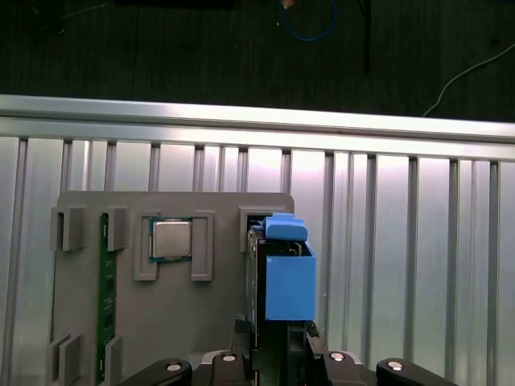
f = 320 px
Q: What gripper opening do I need for the square silver processor chip @ <172, 235>?
A: 3 cm.
Q: How far away does the square silver processor chip @ <172, 235> sit from the point where this was shot?
A: 27 cm.
